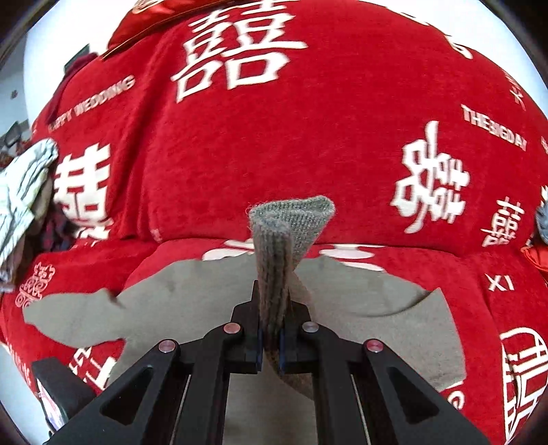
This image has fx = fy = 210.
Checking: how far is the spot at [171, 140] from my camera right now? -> Close to 13.2 inches.
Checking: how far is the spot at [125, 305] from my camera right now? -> 10.6 inches from the camera.
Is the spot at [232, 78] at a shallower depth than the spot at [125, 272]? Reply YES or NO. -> YES
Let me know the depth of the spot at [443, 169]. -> The spot at [443, 169] sits about 10.7 inches away.
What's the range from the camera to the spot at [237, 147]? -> Approximately 12.4 inches.
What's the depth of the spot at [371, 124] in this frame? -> Depth: 10.7 inches.
